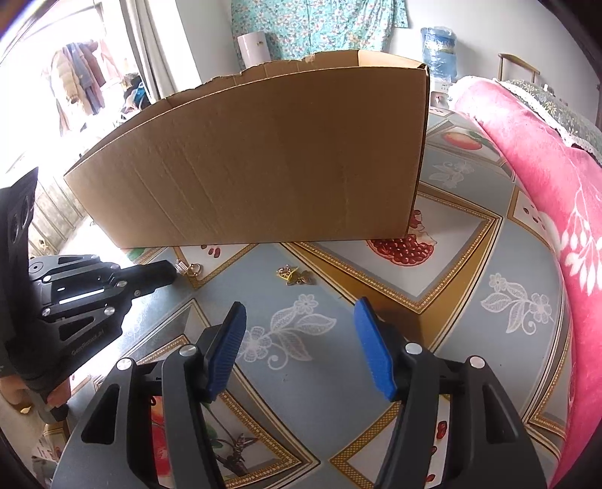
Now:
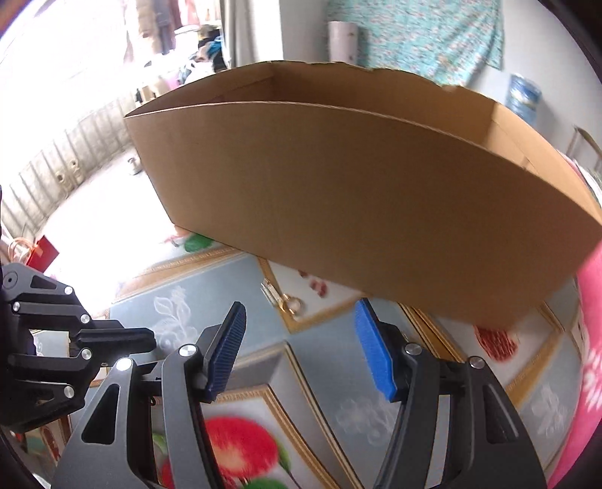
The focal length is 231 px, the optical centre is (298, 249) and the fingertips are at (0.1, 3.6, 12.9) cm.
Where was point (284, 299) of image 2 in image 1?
[190, 268]
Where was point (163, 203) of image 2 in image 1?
[109, 235]
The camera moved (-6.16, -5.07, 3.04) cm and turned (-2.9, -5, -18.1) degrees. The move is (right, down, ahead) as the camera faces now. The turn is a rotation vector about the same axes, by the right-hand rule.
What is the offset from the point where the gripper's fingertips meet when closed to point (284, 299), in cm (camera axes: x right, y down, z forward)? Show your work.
Same point in image 1: (190, 268)
Lens distortion: small
With the camera's turn undone = (190, 268) rotated by (2.9, 5, 18.1) degrees = (215, 226)
Shift in y = 226 - 299 = -73 px
Pixels from centre = 226 - 249 = -23 px
Depth = (focal length * move down - pixels from centre * move ahead) / shift = (231 * (-5.07) - (-23) * 3.04) / (-73) = (-1171.17 - (-69.92)) / (-73) = -1101.25 / (-73) = 15.1 cm
Right of the camera = (x - centre x) * depth / focal length = (284 - 298) * 15.1 / 231 = -0.9 cm
Down from the camera = (y - centre y) * depth / focal length = (299 - 249) * 15.1 / 231 = 3.3 cm
From the fingertips = (right, down, depth) - fingertips = (-0.9, 3.3, 15.1) - (0.1, 3.6, 12.9) = (-1.0, -0.3, 2.2) cm
Is that point where the fingertips would close? no
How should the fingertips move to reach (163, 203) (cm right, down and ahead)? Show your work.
Same point in image 1: (109, 235)
Lens distortion: too large to triangulate
Depth by eye ~ 17.1 cm
Right of the camera ~ -11.5 cm
Down from the camera ~ -3.9 cm
From the fingertips = (right, down, depth) - fingertips = (-11.5, -3.9, 17.1) - (0.1, 3.6, 12.9) = (-11.6, -7.5, 4.2) cm
Is that point where the fingertips would close? no
